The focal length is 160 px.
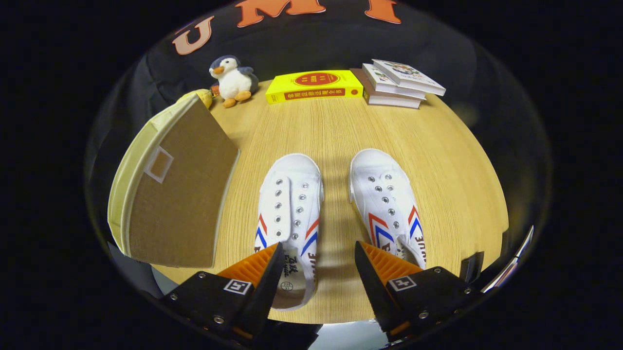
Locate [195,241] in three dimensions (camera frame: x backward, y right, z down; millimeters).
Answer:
(-173, -182, 104)

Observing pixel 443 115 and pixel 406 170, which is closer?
pixel 406 170

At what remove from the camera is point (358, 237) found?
0.703ft

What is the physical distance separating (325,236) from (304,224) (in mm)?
57

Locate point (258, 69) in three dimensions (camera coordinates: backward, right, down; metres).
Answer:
(-0.499, -0.259, -0.565)

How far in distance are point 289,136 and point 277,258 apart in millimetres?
275

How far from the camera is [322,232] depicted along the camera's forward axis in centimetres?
22.3

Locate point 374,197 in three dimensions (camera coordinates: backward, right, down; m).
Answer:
(-0.190, 0.072, 0.023)

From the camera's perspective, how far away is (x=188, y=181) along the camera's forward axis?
0.559 ft

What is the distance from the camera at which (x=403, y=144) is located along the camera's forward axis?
28.7cm

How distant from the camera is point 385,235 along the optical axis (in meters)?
0.162

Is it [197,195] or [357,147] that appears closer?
[197,195]

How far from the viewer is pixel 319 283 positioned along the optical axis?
0.611 feet

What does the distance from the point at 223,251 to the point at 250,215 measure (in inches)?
3.72

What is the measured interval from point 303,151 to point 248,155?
11.8cm

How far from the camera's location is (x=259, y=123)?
0.354 m

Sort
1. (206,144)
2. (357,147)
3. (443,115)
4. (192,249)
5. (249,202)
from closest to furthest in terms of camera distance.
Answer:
1. (192,249)
2. (206,144)
3. (249,202)
4. (357,147)
5. (443,115)

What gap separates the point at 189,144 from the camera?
6.53 inches

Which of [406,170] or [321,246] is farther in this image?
[406,170]

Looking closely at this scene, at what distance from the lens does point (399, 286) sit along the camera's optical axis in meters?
0.059

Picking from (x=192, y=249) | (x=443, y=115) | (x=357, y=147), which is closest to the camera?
(x=192, y=249)

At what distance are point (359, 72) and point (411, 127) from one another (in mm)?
319

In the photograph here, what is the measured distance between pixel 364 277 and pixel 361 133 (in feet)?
0.959
